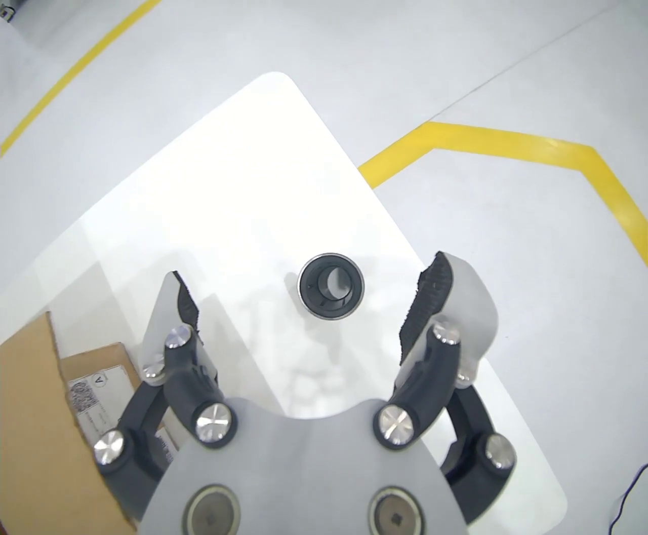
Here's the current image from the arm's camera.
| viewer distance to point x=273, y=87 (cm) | 27 |
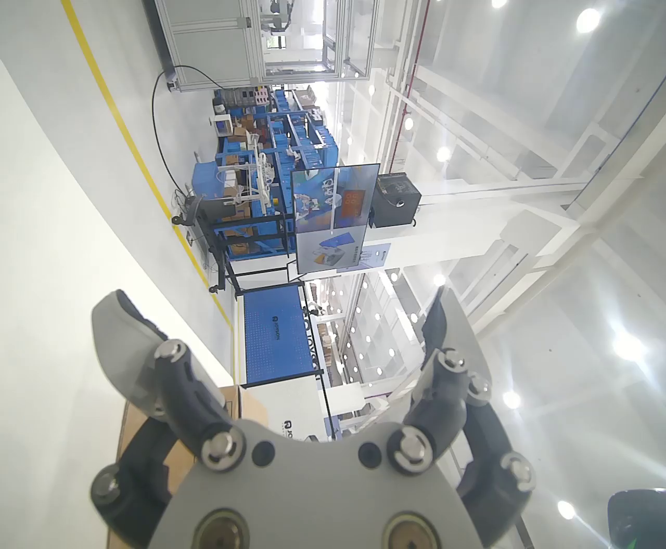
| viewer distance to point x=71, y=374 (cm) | 26 |
